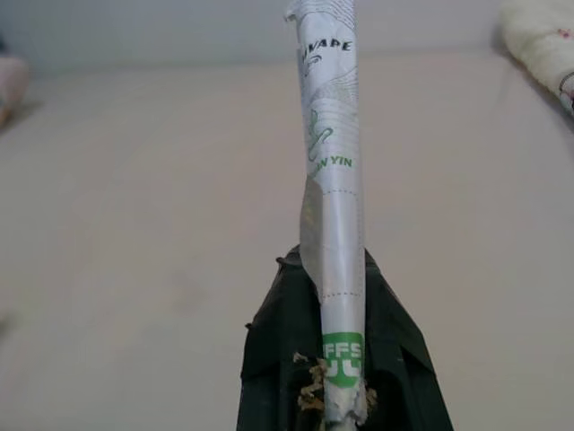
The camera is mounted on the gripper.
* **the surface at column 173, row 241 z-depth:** 342 mm
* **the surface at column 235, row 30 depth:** 864 mm
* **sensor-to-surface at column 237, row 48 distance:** 887 mm
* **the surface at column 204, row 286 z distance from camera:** 286 mm
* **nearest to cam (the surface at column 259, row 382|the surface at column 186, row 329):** the surface at column 259, row 382
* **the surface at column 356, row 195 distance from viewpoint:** 77 mm
